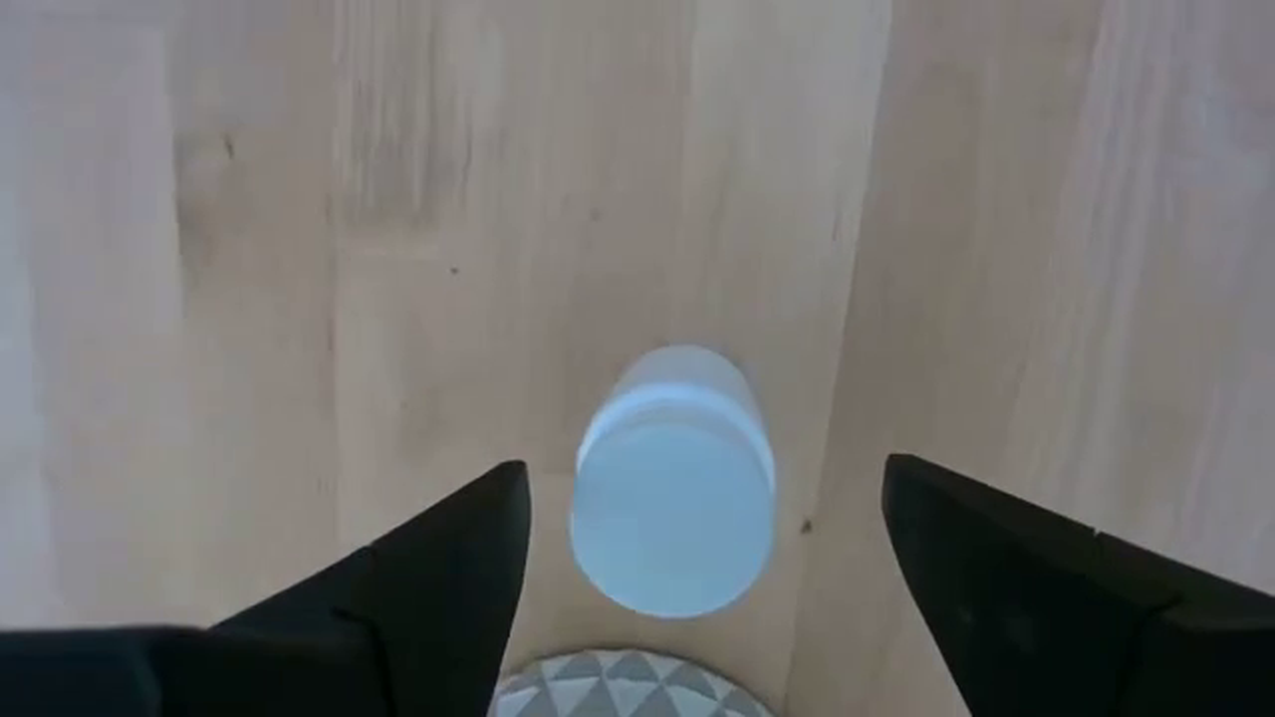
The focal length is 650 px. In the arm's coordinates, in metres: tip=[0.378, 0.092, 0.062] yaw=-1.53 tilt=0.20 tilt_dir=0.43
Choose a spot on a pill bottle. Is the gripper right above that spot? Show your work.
Pill bottle: at (674, 478)
Where the gripper would land: (702, 475)
Gap right in the image: about -0.005 m
Gap up in the image: about -0.001 m
Image right, in the arm's axes = (cos(yaw), sin(yaw)) = (cos(-1.53), sin(-1.53)) = (0.041, -0.999)
Image up, in the arm's axes = (-sin(yaw), cos(yaw)) = (0.999, 0.041)
Move = gap right * image right + gap up * image up = -0.005 * (0.041, -0.999) + (-0.001) * (0.999, 0.041) = (-0.001, 0.005) m
Target = tip + move = (0.378, 0.092) + (-0.001, 0.005) = (0.377, 0.097) m
Distance to move = sqrt((-0.001)^2 + 0.005^2) = 0.005 m
Lined up (within 0.02 m)? 0.005 < 0.02, so yes
